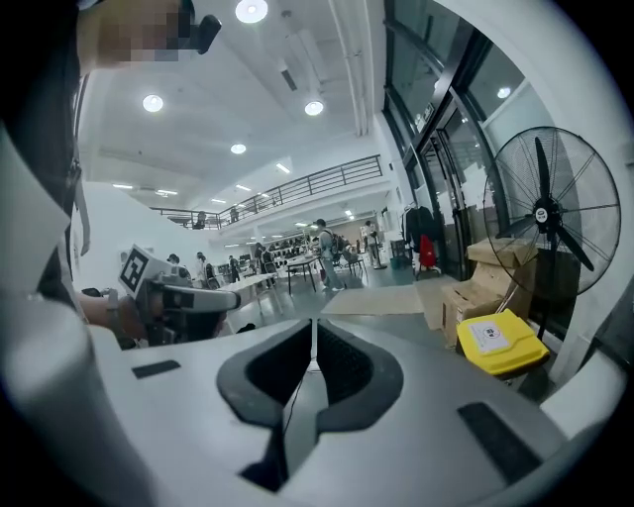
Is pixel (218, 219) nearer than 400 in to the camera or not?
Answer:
yes
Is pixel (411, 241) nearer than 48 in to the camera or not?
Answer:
no
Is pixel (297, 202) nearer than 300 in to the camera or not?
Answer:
yes
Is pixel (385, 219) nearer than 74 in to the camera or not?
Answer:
no
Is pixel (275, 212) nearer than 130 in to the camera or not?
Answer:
no
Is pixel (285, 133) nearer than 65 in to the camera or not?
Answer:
no
